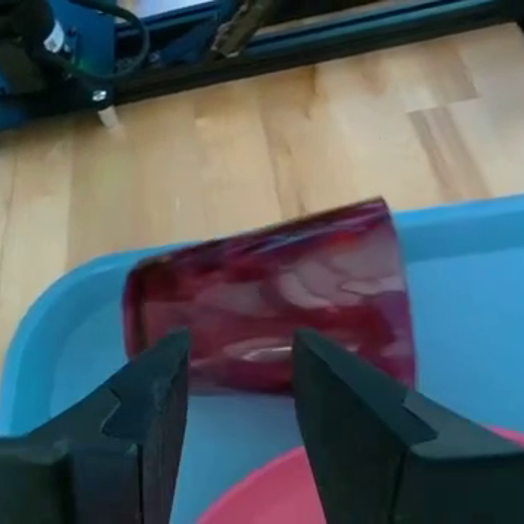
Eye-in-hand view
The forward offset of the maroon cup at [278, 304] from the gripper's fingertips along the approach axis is 0.061 m.
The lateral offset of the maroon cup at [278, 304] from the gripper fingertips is 0.020 m right.
